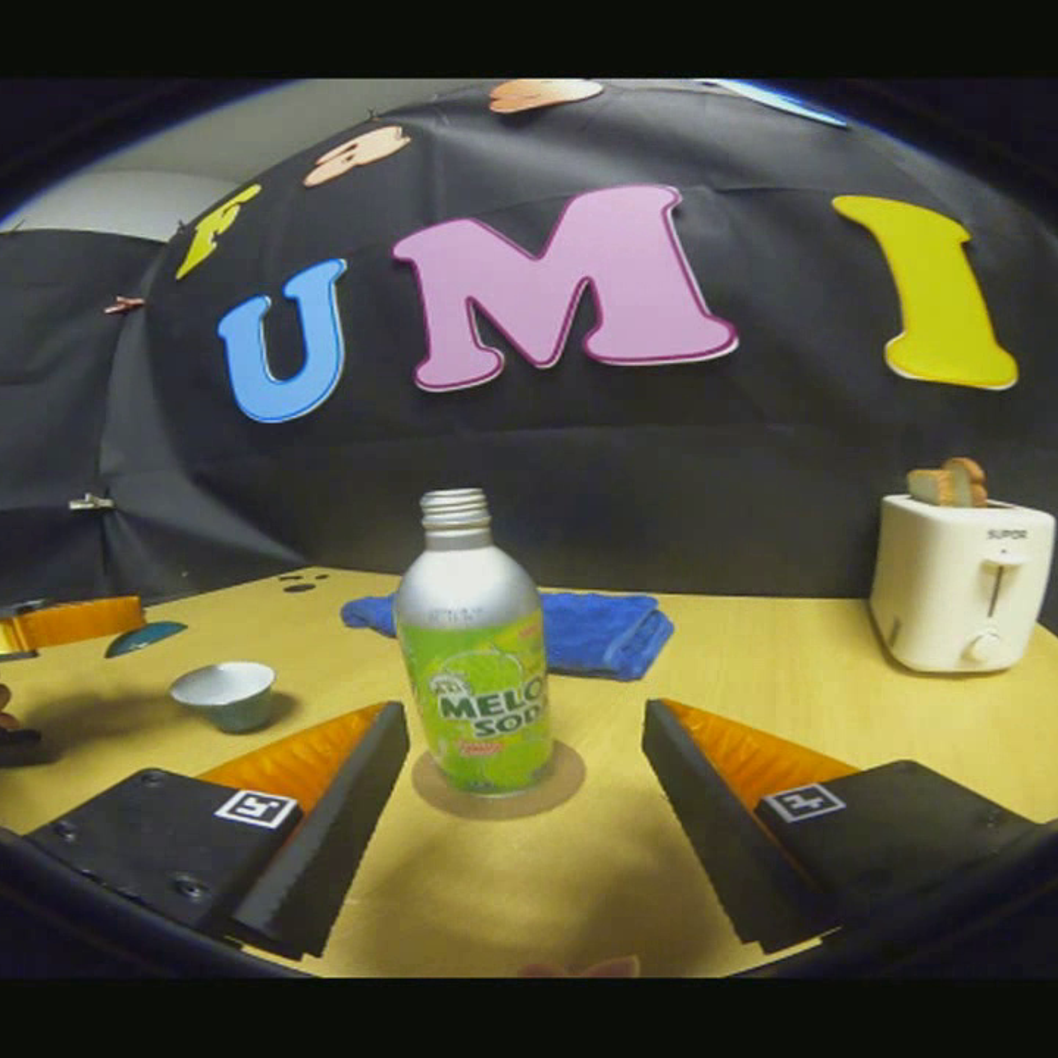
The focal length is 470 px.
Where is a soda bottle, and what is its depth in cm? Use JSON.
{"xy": [473, 647], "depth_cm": 17.8}
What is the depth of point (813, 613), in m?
0.412
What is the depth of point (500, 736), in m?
0.194
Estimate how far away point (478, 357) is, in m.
0.504
